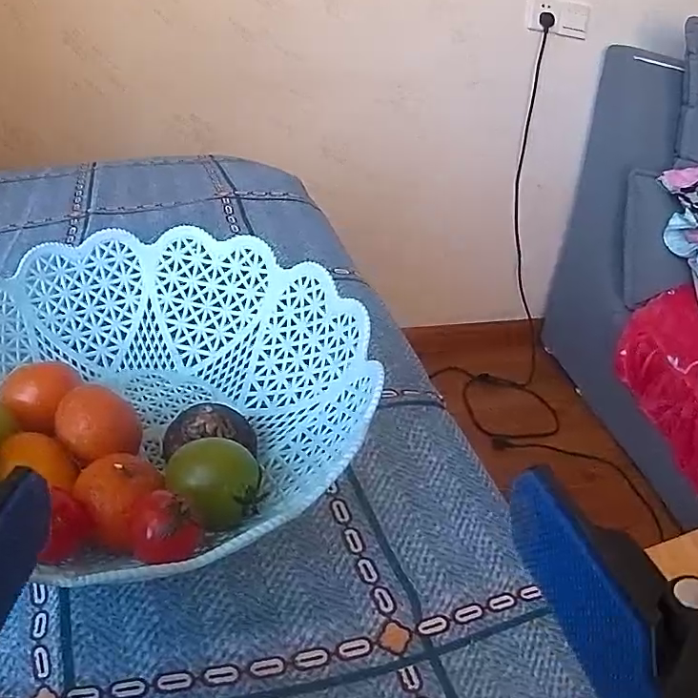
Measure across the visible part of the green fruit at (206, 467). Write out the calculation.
Real span: about 3.2 cm
Edge pixels: (184, 444), (247, 510)
Span in the image = sqrt((247 - 184)^2 + (510 - 444)^2) = 91 px
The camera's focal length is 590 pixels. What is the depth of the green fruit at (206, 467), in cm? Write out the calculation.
Distance = focal length * real span / span in the image = 590 * 3.2 / 91 = 20.7 cm
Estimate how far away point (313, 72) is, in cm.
112.3
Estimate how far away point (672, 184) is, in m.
1.09
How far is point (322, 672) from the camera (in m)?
0.17
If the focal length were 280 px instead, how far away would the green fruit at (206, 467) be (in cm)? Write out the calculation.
Distance = focal length * real span / span in the image = 280 * 3.2 / 91 = 9.8 cm
